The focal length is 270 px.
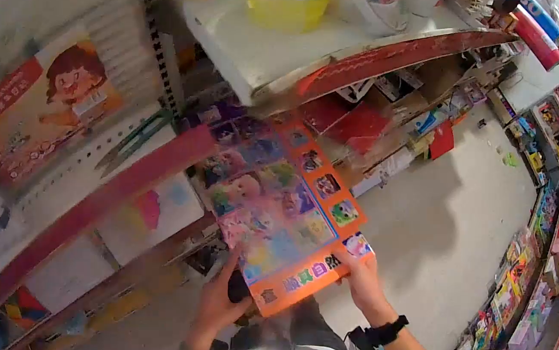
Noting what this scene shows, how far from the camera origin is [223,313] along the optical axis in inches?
15.51

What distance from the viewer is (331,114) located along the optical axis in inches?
24.52

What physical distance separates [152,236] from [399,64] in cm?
49.2

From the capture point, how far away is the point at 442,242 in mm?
1667

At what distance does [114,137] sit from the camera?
0.832ft

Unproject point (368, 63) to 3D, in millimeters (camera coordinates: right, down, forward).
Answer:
(70, -92, 191)

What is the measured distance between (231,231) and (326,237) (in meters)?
0.173

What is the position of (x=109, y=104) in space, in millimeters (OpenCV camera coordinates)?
(-177, -79, 229)

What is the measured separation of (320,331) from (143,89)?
35.68 inches

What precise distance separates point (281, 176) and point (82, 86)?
38.4 centimetres

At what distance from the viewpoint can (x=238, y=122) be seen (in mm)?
562

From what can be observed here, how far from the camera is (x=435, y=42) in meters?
0.222

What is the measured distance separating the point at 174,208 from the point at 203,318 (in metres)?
0.211

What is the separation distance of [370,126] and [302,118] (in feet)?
0.596

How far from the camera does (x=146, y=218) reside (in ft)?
1.469

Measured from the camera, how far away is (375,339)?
13.79 inches

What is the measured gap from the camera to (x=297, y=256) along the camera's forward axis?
1.466ft

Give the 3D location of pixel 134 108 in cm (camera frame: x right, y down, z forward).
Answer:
(-16.0, -7.7, 25.4)
